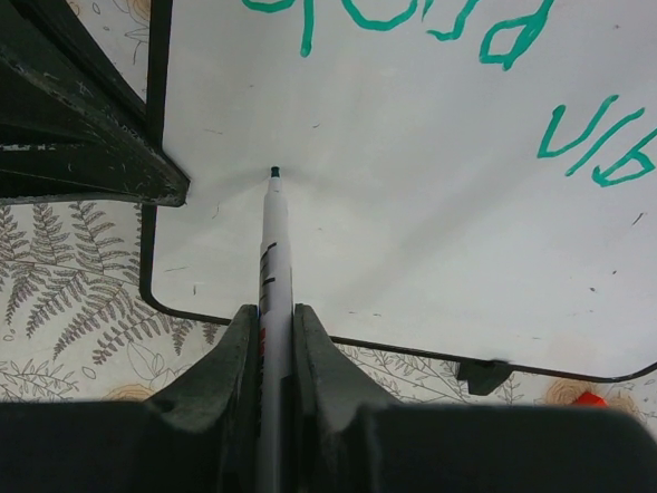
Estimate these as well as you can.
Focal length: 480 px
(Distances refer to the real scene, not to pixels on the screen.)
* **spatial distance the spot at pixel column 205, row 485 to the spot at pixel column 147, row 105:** 13.2 centimeters.
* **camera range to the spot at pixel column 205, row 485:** 5.2 centimeters.
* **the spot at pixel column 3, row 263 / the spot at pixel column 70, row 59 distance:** 14.9 centimeters.
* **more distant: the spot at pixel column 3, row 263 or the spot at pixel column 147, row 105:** The spot at pixel column 3, row 263.
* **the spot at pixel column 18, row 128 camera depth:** 14.3 centimeters.
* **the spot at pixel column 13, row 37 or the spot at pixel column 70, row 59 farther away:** The spot at pixel column 70, row 59.
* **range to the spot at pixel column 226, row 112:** 15.6 centimeters.
